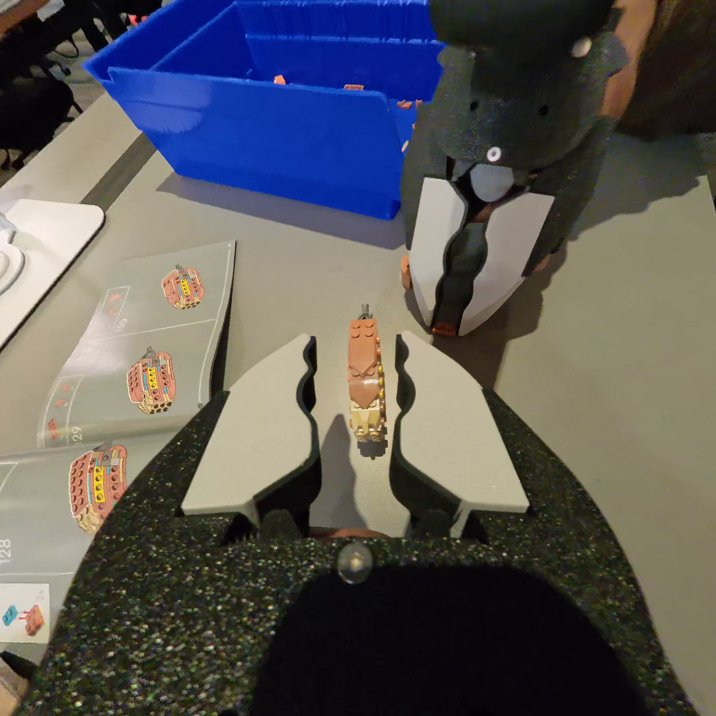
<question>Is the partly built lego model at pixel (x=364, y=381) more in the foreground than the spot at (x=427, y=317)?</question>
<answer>yep</answer>
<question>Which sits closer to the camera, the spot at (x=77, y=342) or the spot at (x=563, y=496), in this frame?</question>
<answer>the spot at (x=563, y=496)</answer>
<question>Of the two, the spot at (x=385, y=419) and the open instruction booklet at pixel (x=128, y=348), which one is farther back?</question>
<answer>the open instruction booklet at pixel (x=128, y=348)</answer>
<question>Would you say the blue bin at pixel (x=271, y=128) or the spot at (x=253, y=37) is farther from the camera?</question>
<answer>the spot at (x=253, y=37)</answer>
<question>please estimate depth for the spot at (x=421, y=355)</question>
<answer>~10.9 cm</answer>
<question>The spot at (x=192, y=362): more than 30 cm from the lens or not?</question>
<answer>nope</answer>
